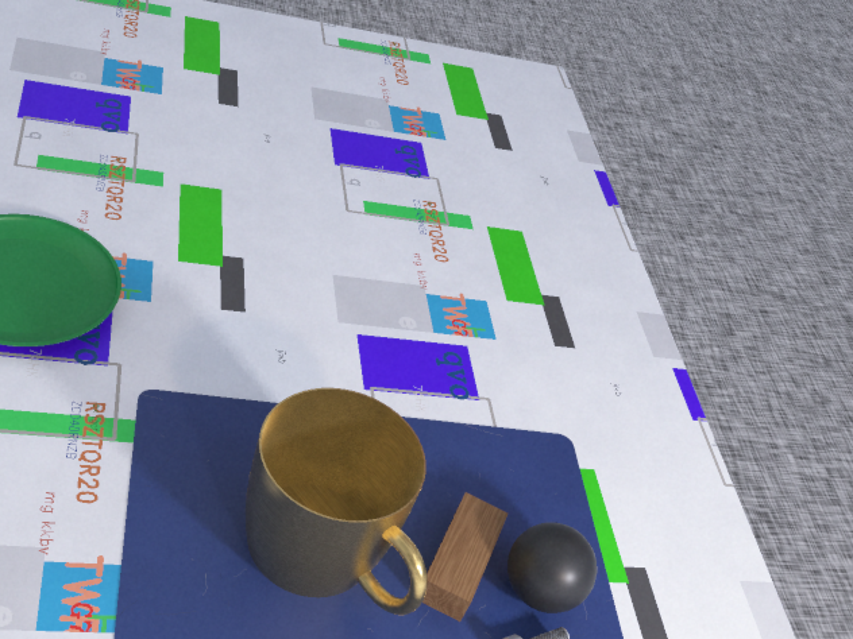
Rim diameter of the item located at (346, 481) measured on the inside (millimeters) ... 97
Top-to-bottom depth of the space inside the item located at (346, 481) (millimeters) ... 86
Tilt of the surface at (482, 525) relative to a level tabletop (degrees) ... 0
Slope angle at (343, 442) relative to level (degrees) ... 86
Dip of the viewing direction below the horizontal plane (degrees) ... 41
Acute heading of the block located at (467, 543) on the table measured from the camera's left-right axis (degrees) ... 69
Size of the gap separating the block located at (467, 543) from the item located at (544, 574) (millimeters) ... 10
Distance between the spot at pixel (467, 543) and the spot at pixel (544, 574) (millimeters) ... 56
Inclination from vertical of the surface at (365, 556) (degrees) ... 4
